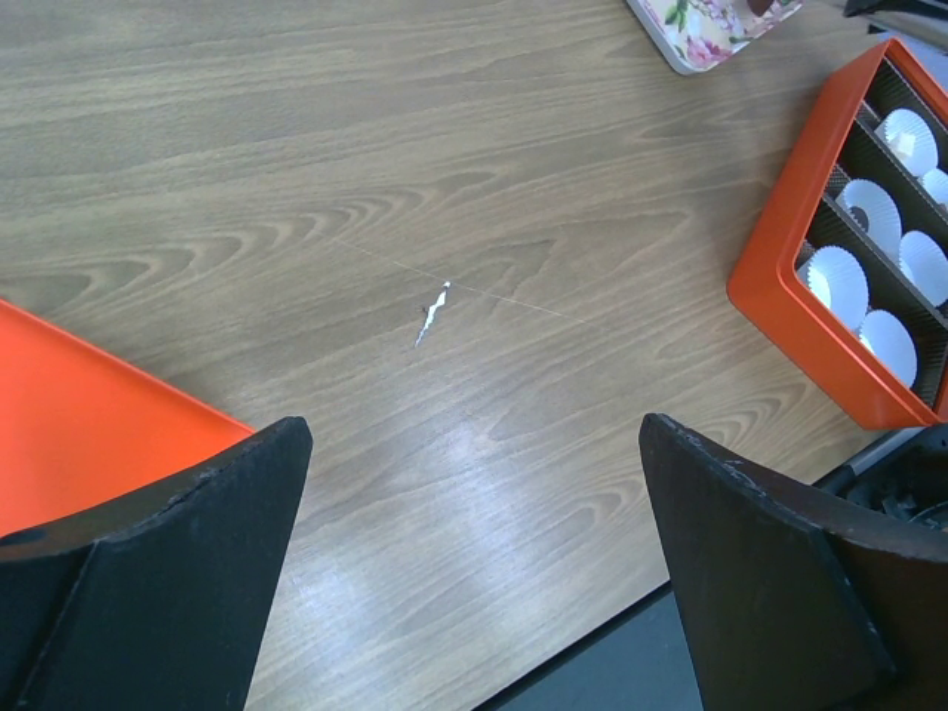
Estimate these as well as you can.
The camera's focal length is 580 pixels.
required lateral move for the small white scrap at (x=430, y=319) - Left
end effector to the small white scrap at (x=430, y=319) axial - 169 millimetres
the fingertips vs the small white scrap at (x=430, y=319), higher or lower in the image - Lower
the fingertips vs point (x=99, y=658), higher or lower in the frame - Higher
